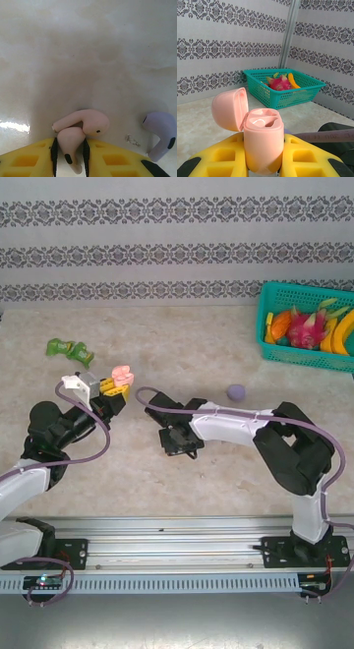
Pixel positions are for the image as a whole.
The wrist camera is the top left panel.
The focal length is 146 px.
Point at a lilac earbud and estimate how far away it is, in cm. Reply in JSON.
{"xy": [160, 130], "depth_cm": 7.8}
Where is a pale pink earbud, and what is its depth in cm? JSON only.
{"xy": [70, 142], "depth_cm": 8.3}
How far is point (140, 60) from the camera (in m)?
0.080
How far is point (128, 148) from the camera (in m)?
0.092
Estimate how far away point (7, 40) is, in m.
0.081
